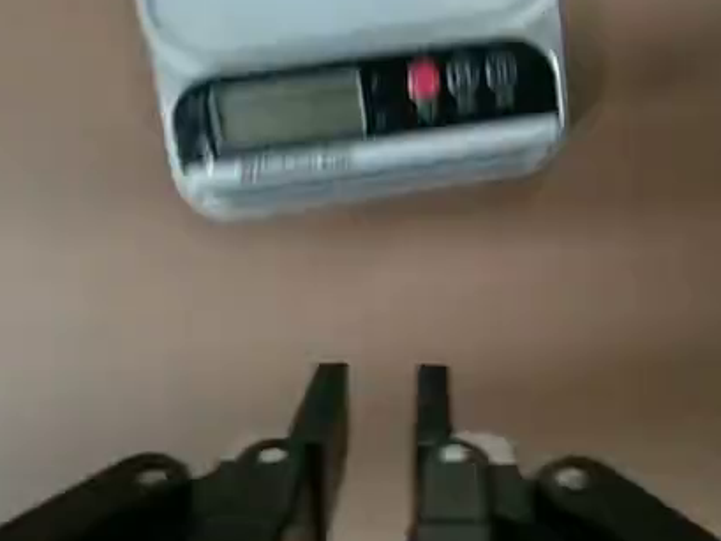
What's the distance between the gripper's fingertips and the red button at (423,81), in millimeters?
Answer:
~131 mm.
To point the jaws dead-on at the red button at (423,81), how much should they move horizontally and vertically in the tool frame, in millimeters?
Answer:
8 mm to the right / 74 mm up.
